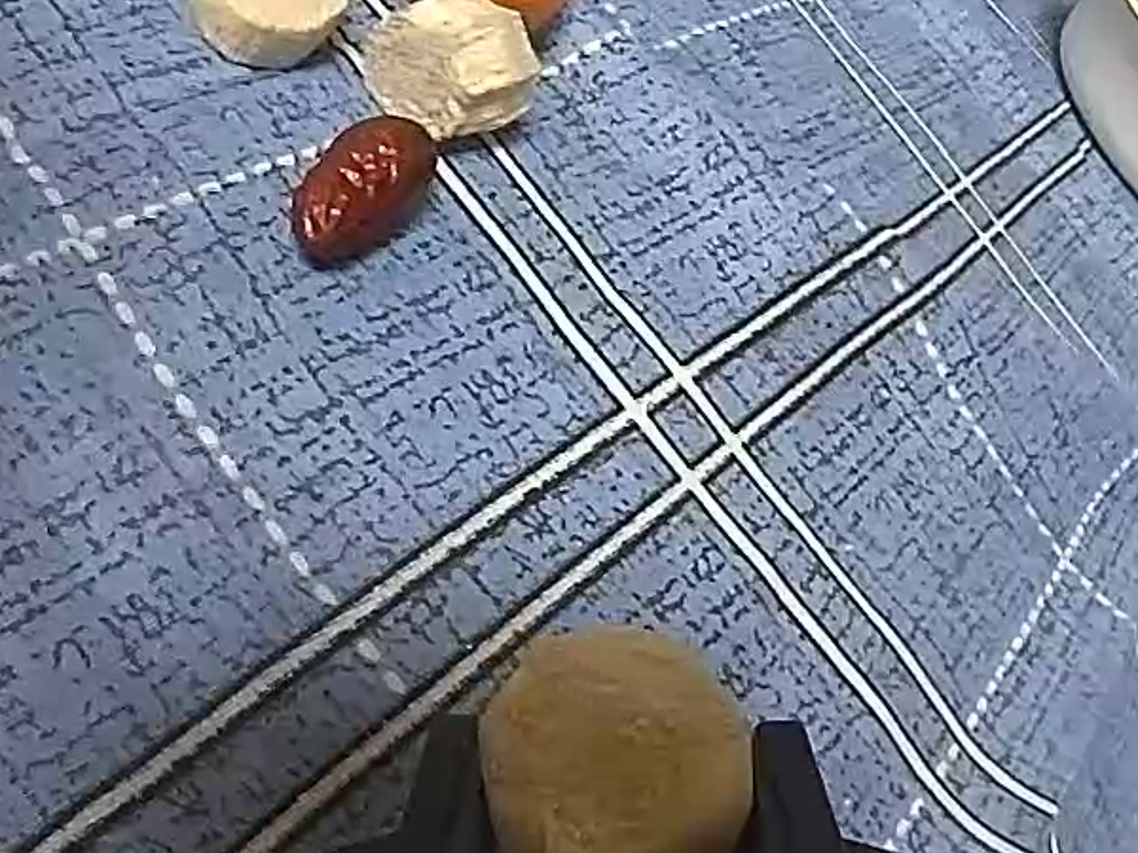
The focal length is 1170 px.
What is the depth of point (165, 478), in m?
0.151
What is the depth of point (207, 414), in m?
0.160
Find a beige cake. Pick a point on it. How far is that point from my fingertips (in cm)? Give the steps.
Where the fingertips would meet: pixel (620, 801), depth ≈ 12.9 cm
Beige cake: pixel (615, 804), depth ≈ 10.1 cm
Ahead = object depth - fingertip depth = 10.1 - 12.9 = -2.8 cm
Right of the fingertips ≈ -0.1 cm
Down from the fingertips ≈ -0.8 cm
Total distance = √(ahead² + right² + down²) = √((-2.8)² + (-0.1)² + (-0.8)²) = 2.9 cm
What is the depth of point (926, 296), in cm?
27.0
